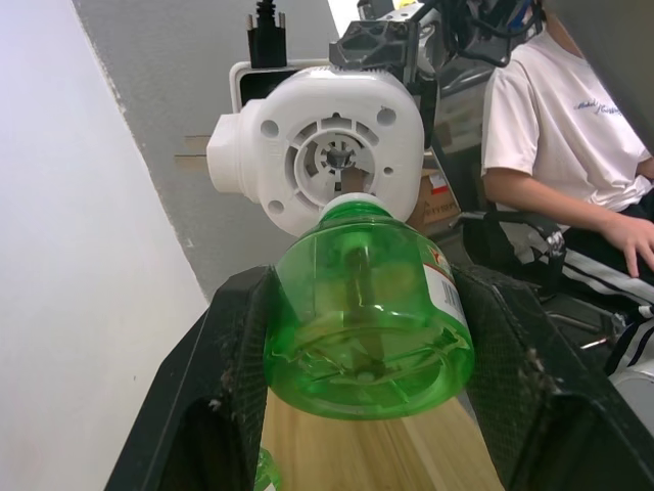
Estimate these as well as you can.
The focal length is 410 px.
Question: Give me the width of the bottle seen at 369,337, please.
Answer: 0.038 m

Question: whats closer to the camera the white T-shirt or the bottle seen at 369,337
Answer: the bottle

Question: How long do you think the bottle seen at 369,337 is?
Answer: 0.055 m

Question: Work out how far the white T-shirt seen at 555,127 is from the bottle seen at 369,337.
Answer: 1.023 m

